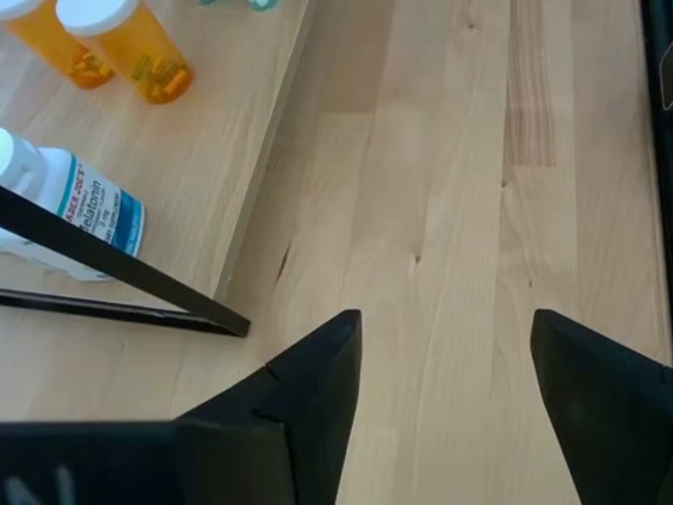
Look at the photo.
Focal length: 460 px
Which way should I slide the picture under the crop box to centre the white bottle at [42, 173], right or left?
right
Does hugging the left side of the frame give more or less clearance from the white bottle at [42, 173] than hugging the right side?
less
